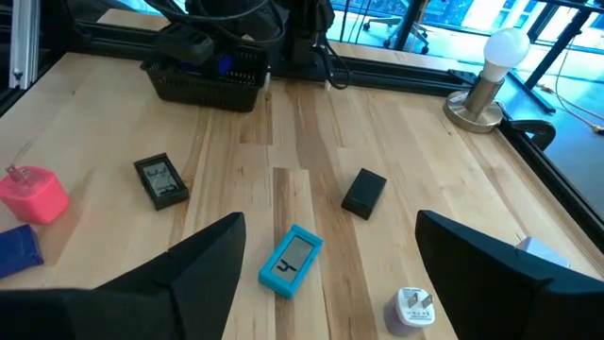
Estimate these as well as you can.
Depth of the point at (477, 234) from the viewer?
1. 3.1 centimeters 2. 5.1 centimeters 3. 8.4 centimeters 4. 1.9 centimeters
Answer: 3. 8.4 centimeters
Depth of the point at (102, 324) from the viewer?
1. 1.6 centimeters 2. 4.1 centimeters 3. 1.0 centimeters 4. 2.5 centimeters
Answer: 2. 4.1 centimeters
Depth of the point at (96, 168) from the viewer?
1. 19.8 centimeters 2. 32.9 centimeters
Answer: 2. 32.9 centimeters
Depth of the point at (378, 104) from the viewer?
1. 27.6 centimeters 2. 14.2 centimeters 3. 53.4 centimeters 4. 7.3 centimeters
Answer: 3. 53.4 centimeters
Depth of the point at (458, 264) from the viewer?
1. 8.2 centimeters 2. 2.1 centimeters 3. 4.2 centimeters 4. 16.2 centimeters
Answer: 1. 8.2 centimeters
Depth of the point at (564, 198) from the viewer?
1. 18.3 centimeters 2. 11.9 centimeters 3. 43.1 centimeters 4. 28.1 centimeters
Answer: 3. 43.1 centimeters
